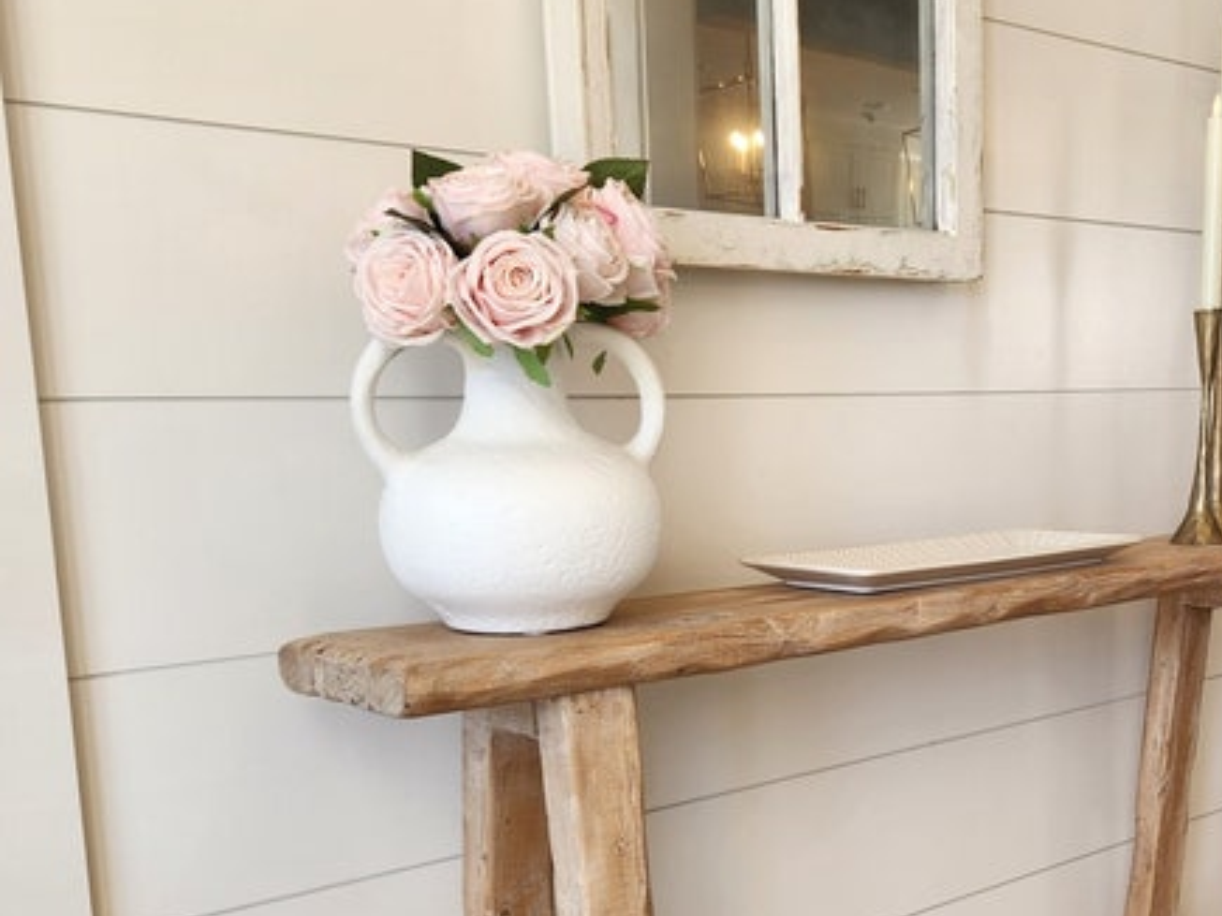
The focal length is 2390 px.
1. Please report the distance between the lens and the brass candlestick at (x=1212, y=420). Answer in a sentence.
The picture puts the brass candlestick at (x=1212, y=420) at a depth of 2.66 meters.
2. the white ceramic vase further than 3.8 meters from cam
Nope.
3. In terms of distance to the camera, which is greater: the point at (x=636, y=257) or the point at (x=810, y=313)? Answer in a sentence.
As for the point at (x=636, y=257) and the point at (x=810, y=313), the farther away is the point at (x=810, y=313).
